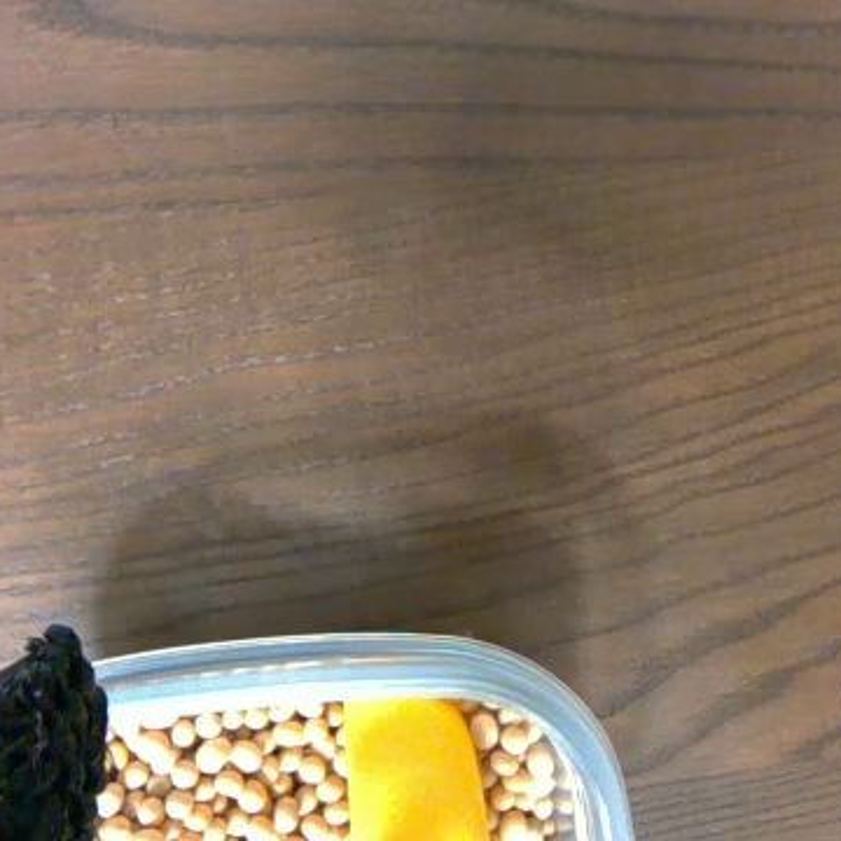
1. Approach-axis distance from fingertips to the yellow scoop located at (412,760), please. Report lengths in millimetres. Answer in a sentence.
The along-axis distance from the fingertips to the yellow scoop located at (412,760) works out to 51 mm.
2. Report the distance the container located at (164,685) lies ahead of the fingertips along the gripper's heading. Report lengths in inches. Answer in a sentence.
Along where the gripper points, the separation between its tips and the container located at (164,685) is 1.9 in.
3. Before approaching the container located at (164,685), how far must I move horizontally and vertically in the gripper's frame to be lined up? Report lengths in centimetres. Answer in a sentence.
The sideways and vertical offset from the gripper's axis to the container located at (164,685) is 6.2 cm left and 4.7 cm down.
